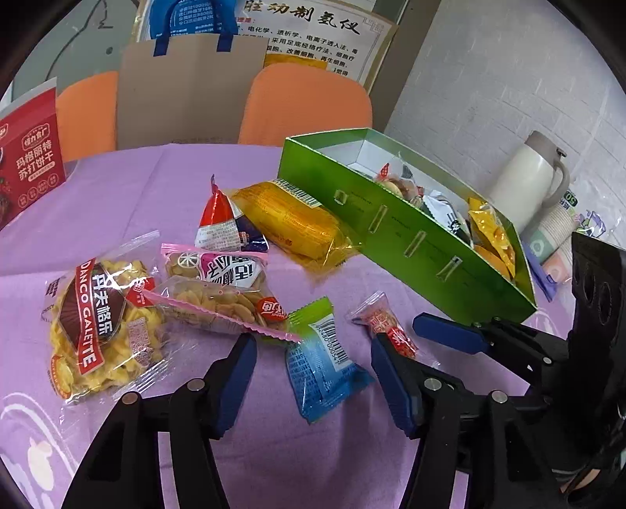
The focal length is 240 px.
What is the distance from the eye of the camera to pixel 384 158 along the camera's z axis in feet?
1.127

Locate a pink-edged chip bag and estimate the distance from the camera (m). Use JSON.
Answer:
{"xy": [219, 290], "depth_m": 0.115}

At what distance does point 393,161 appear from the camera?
0.208 meters

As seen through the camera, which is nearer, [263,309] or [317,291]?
[263,309]

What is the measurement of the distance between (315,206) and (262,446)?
16.9cm

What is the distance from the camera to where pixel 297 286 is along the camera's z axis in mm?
179

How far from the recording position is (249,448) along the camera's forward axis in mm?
100

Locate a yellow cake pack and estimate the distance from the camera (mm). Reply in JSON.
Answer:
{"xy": [290, 223], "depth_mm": 175}

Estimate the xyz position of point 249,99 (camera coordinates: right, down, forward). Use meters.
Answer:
(-0.159, -0.427, 0.457)

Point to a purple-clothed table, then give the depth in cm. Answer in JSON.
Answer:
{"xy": [274, 450], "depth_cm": 10.3}

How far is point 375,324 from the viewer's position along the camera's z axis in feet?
0.516

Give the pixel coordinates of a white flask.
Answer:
[528, 176]

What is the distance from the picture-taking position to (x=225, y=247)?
0.536 ft

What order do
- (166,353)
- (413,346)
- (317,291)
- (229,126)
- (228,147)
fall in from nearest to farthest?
1. (166,353)
2. (413,346)
3. (317,291)
4. (228,147)
5. (229,126)

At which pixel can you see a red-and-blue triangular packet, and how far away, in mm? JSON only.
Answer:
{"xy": [223, 227], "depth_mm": 158}

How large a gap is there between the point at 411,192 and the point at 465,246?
2.87 inches

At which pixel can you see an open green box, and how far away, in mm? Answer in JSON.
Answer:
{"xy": [391, 231], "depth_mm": 190}

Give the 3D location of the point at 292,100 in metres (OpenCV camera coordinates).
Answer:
(-0.054, -0.434, 0.485)

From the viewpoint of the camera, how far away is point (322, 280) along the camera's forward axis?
0.189 meters

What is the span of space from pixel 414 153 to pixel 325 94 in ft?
1.195

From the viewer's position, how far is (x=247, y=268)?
5.02 inches

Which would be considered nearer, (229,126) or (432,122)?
(229,126)

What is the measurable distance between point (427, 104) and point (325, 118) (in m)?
0.463
